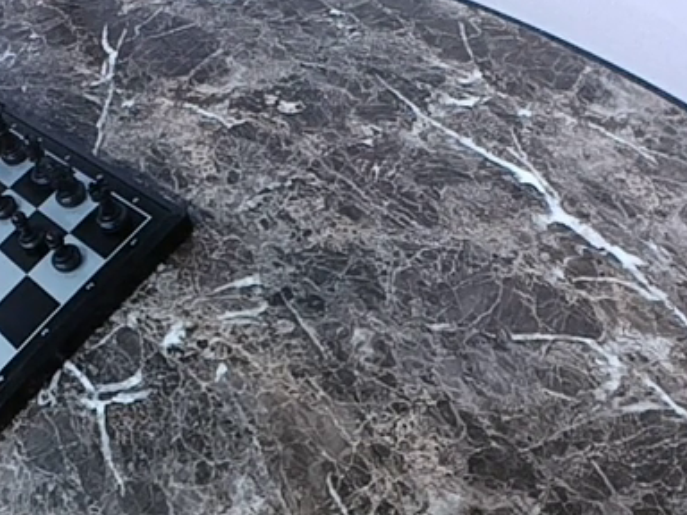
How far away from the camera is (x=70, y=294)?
0.915 ft

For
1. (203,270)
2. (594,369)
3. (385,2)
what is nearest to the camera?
(594,369)

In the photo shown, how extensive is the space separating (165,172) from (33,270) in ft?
0.319

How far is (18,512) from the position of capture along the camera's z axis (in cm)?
23.1

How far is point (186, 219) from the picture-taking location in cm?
30.7

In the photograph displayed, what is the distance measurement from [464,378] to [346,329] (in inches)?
2.30

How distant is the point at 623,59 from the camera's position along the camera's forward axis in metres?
0.410

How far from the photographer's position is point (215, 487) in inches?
9.45

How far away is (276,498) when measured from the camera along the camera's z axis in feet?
0.780

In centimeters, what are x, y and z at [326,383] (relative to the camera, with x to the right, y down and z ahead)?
(-0.7, 5.5, 26.7)

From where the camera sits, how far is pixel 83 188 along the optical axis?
1.031 ft

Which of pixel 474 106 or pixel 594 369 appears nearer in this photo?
pixel 594 369

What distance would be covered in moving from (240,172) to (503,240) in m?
0.148

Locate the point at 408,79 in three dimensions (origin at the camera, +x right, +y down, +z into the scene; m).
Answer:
(0.043, -0.114, 0.383)

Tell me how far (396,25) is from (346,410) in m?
0.282

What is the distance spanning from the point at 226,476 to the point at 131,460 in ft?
0.145

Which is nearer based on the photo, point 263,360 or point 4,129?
point 263,360

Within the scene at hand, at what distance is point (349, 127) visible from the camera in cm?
35.8

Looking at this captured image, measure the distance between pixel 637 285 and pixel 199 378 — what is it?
223 millimetres

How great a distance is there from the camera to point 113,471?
0.799 feet

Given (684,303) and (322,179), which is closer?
(684,303)

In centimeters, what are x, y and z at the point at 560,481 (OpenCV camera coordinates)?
(9.5, 9.2, 23.8)

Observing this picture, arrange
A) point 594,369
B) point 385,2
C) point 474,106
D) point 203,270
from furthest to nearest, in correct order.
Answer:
point 385,2
point 474,106
point 203,270
point 594,369
